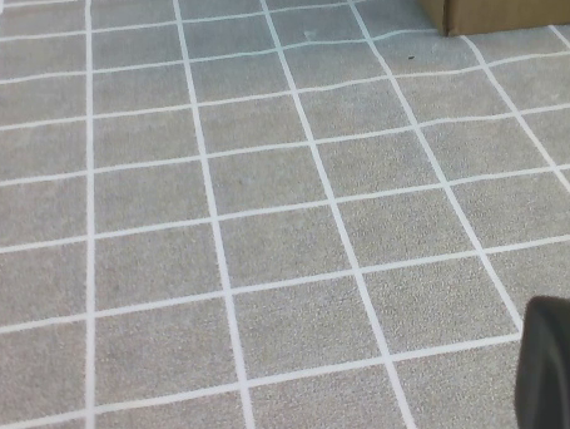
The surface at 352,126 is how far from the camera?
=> Relative to the camera, the surface at 352,126 sits at a depth of 35.6 cm.
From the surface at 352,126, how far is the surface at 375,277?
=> From the surface at 352,126 to the surface at 375,277 it is 9.4 cm.
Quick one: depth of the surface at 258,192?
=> The range from the camera to the surface at 258,192 is 32.5 cm.
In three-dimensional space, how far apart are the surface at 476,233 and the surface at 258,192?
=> The segment joining the surface at 476,233 and the surface at 258,192 has a length of 9.2 cm.
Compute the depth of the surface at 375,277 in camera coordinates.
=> In this image, the depth of the surface at 375,277 is roughly 28.8 cm.
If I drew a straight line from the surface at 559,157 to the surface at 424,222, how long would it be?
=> distance from the surface at 559,157 to the surface at 424,222 is roughly 7.4 cm
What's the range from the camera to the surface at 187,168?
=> The camera sees the surface at 187,168 at a depth of 33.8 cm.
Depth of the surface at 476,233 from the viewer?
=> Measured from the camera, the surface at 476,233 is 30.2 cm away.
